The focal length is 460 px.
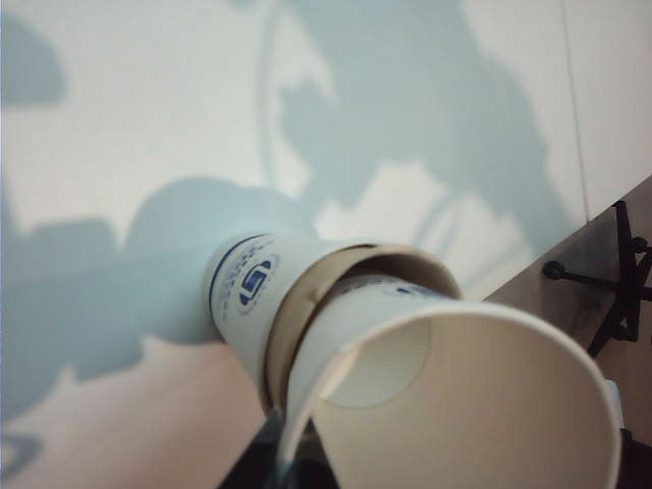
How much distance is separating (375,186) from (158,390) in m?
0.15

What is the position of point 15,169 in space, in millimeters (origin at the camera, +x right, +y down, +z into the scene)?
(-117, -28, 170)

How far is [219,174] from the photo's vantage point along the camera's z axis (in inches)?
8.39

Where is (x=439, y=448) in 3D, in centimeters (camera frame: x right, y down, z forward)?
(3.2, 6.1, 14.0)

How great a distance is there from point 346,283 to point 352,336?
0.05 meters

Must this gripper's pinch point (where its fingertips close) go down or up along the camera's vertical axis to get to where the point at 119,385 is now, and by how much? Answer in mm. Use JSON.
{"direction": "down", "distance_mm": 23}

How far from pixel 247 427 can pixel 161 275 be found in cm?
9.3

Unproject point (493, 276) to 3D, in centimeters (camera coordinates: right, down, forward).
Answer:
(11.6, 2.3, 33.7)

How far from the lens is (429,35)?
273mm

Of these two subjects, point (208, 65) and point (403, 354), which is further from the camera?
point (208, 65)

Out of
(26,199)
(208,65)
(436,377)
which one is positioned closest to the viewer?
(436,377)

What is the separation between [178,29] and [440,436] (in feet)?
0.61

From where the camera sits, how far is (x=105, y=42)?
0.18m

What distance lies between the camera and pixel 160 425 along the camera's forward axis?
213mm

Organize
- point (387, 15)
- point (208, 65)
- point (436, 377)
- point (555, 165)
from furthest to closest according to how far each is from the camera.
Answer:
point (555, 165), point (387, 15), point (208, 65), point (436, 377)

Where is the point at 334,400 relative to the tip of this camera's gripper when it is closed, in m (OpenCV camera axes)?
(0.009, 0.016, 0.064)

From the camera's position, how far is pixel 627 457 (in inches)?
17.04

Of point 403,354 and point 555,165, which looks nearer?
point 403,354

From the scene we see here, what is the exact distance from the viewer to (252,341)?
15.0cm

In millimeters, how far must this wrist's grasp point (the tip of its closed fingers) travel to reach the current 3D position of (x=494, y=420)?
66

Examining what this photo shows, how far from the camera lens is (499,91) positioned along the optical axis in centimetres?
31.4

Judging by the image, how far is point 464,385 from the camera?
0.14 meters

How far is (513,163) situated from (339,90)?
157 millimetres

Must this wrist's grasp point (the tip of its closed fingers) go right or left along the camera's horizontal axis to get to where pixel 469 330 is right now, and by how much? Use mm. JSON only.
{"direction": "right", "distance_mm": 49}

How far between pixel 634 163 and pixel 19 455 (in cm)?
50.1

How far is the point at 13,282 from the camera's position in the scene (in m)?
0.17

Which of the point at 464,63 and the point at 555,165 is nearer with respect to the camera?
the point at 464,63
